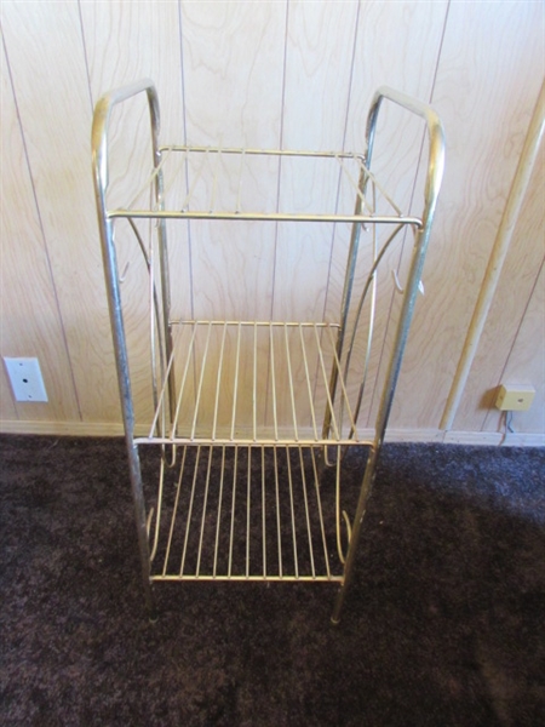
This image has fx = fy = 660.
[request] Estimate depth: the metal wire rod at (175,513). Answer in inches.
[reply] 42.1 in.
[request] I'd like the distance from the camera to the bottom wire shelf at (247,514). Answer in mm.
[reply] 1080 mm.
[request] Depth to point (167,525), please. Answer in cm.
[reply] 106.5 cm.
